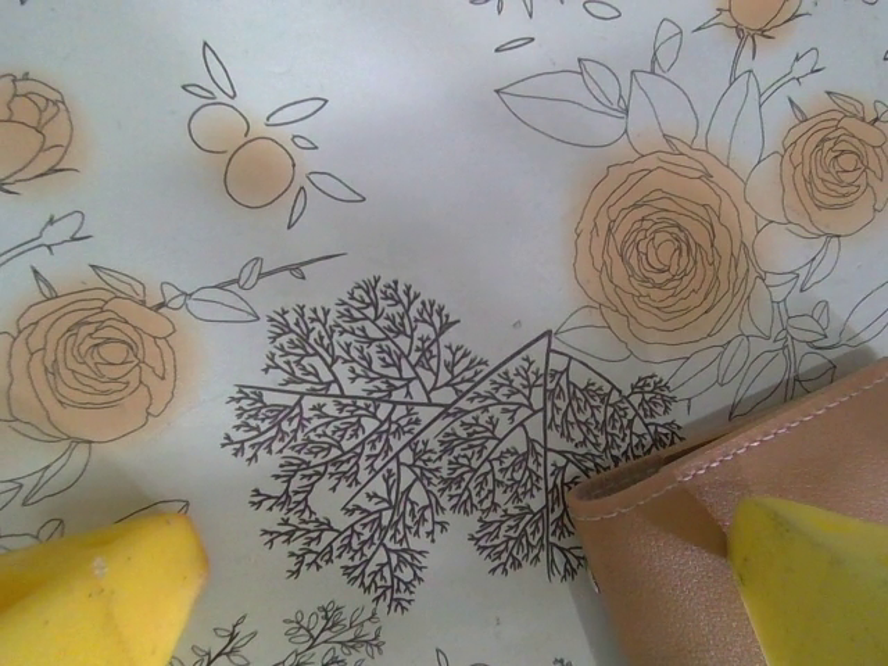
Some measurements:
the brown card holder @ 652,519 horizontal side vs hand ... right
range to the brown card holder @ 652,519 ... 9 cm
